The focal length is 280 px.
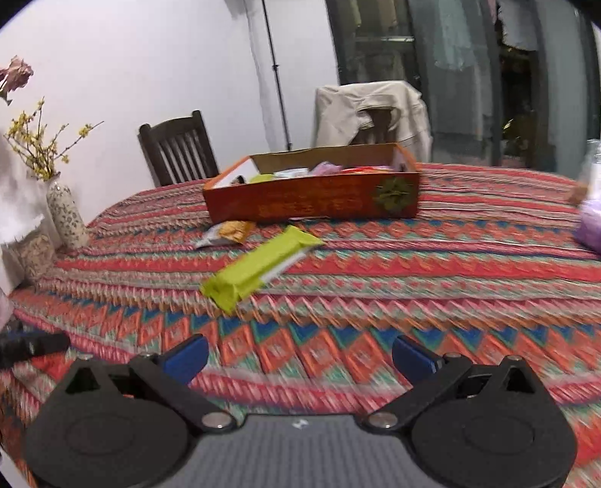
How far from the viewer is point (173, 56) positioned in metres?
0.95

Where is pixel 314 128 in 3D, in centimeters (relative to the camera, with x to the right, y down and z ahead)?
(6.7, -56.4, 130.2)

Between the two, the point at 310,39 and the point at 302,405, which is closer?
the point at 302,405

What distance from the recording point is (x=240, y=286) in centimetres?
28.4

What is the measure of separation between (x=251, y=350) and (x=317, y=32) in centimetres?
200.5

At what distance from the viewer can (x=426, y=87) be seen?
161.2cm

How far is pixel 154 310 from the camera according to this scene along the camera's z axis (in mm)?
287

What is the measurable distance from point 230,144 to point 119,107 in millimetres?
742

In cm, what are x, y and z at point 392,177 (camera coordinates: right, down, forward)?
(12.2, -9.2, 36.0)

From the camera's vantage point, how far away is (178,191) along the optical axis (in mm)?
739

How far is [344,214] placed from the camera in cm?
40.4

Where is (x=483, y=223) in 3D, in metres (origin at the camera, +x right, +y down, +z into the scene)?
(0.264, -0.035, 0.347)

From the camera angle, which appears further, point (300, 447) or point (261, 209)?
point (261, 209)

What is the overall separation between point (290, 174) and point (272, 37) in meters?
1.58

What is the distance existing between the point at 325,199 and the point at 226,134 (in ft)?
4.01

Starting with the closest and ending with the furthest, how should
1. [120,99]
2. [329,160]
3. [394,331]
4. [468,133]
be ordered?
[394,331] → [329,160] → [120,99] → [468,133]

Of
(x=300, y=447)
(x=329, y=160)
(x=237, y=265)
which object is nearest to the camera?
(x=300, y=447)

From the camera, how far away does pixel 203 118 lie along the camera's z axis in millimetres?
1214

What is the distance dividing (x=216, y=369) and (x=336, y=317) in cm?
11.4

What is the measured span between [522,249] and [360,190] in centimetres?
23.7

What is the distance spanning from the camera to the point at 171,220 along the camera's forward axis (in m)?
0.54

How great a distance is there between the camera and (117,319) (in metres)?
0.28

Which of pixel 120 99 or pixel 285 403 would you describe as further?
pixel 120 99
